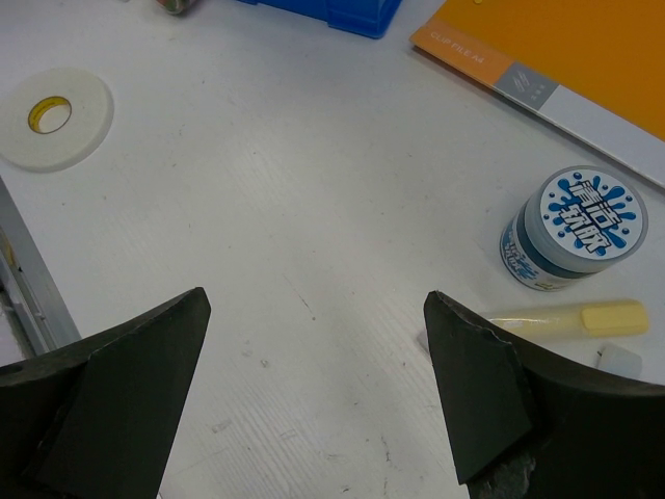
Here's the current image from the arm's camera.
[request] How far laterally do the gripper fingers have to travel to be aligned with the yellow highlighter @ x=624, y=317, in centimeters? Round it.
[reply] 20 centimeters right
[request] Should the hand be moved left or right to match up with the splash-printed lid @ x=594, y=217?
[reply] right
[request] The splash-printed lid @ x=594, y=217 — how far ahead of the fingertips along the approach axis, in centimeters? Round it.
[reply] 9 centimeters
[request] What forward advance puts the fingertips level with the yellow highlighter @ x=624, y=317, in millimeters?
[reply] 57 millimeters
